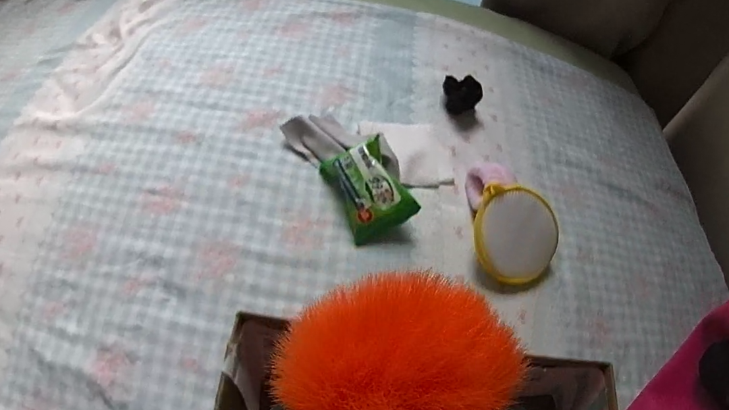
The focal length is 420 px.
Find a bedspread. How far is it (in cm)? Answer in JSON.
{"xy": [79, 182], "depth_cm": 38.1}
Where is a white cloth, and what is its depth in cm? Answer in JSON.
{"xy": [424, 157], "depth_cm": 50.6}
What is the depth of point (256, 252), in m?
0.41
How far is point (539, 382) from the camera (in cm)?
35.7
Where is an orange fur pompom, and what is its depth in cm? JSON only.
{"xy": [397, 374], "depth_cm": 7.8}
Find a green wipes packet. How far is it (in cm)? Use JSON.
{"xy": [379, 203], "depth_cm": 42.9}
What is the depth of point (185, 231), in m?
0.39
